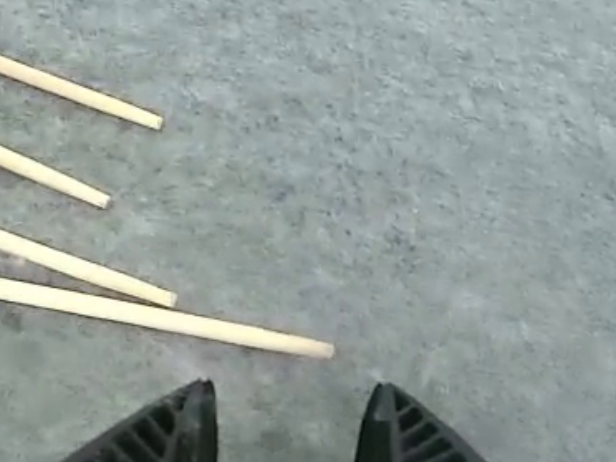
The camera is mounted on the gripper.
Depth-wise, the point at (x=317, y=171) exceeds the point at (x=275, y=456) by 5.8 cm.
Depth-wise, the point at (x=446, y=166) exceeds the point at (x=577, y=393) by 4.0 cm.
The distance from the camera to the point at (x=490, y=373) is 21.8 cm.
The straight-line distance between the point at (x=101, y=52) and the point at (x=490, y=373) is 16.2 cm.
Judging by eye, the point at (x=72, y=81) is 24.0 cm from the camera.
